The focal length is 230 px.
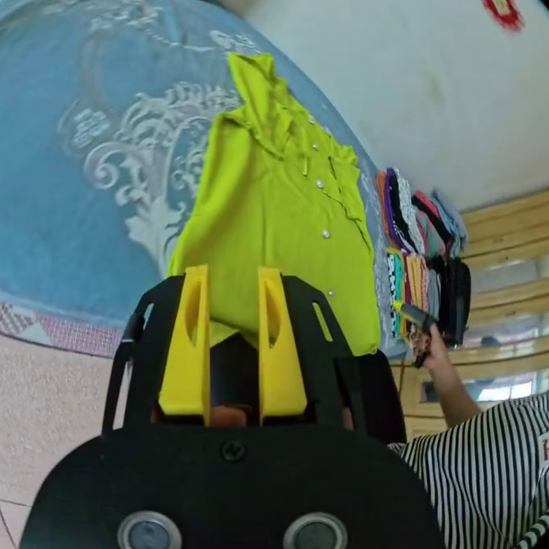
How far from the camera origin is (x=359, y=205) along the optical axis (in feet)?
3.127

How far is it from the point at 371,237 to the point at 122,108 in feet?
3.348

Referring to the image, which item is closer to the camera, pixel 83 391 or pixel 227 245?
pixel 227 245

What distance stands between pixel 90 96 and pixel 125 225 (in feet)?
0.822

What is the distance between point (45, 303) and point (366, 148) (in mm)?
1911

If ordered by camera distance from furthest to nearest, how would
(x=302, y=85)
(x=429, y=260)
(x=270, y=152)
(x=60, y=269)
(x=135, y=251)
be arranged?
(x=429, y=260) → (x=302, y=85) → (x=270, y=152) → (x=135, y=251) → (x=60, y=269)

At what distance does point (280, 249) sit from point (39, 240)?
0.437m

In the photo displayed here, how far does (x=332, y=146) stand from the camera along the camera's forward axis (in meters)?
0.868

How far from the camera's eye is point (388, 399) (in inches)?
26.13

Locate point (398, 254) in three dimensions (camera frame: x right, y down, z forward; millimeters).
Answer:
(688, -111, 1180)

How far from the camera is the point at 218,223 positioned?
1.252 feet

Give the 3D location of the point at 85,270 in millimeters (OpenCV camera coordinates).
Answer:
(-221, -6, 211)

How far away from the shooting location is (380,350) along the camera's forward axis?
0.866m

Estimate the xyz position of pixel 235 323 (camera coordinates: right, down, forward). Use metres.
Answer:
(-0.065, 0.082, 0.374)

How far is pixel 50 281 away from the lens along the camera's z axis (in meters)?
0.176

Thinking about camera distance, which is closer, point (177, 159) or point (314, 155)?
point (177, 159)

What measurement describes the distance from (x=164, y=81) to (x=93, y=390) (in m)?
1.159

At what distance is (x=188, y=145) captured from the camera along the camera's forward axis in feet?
1.202

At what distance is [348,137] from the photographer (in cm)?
116.8

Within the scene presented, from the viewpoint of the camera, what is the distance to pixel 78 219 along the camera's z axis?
21.2 centimetres

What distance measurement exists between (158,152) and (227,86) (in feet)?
1.179

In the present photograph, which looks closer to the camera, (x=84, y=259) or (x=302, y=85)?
(x=84, y=259)

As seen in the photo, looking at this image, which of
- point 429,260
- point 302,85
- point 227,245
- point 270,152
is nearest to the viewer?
point 227,245
